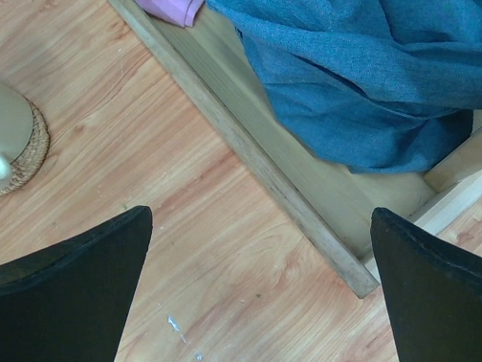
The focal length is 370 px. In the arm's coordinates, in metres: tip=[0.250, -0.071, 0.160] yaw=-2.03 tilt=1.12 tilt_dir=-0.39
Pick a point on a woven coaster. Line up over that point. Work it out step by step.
Woven coaster: pixel (28, 162)
Going straight down, the gripper lands at: (293, 239)
Offset right in the image ≈ -0.237 m
Offset up in the image ≈ 0.068 m
Image right, in the arm's axes = (cos(yaw), sin(yaw)) = (cos(-2.03), sin(-2.03)) = (-0.443, -0.896)
Image up, in the arm's axes = (-sin(yaw), cos(yaw)) = (0.896, -0.443)
Move = offset right × image right + offset up × image up = -0.237 × (-0.443, -0.896) + 0.068 × (0.896, -0.443) = (0.166, 0.182) m
New position = tip + move = (0.250, -0.071) + (0.166, 0.182) = (0.416, 0.111) m
Distance to move = √(0.166² + 0.182²) = 0.246 m
Lined up before the move (within 0.02 m)? 0.246 ≥ 0.02, so no
